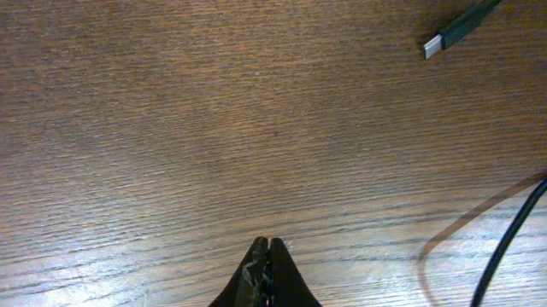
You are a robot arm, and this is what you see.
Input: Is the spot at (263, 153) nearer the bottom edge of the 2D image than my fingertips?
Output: no
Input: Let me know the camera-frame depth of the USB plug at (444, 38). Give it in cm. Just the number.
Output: 11.0
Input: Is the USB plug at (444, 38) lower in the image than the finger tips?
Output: no
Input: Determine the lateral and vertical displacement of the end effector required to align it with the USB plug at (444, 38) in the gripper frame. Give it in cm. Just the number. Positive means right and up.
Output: [6.9, 6.5]
